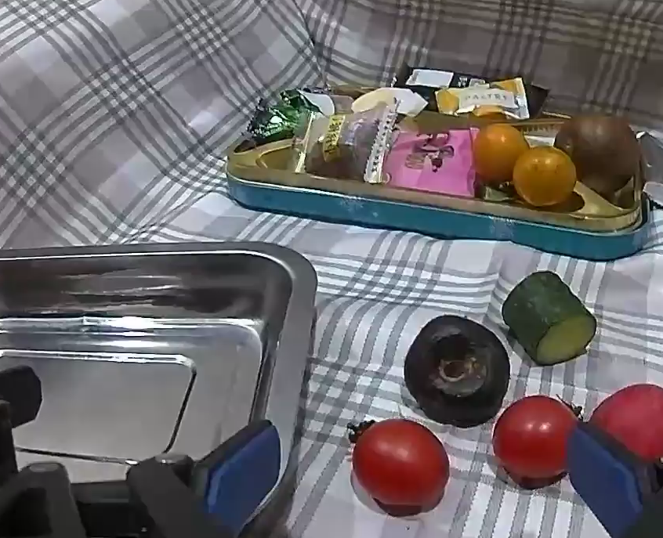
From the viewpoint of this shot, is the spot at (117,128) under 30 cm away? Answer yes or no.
No
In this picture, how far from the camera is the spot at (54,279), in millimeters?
323 mm
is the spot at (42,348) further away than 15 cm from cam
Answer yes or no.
Yes
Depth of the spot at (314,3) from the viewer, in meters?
0.543 m
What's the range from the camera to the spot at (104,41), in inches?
15.9 in
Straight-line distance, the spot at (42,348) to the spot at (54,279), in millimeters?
44 mm
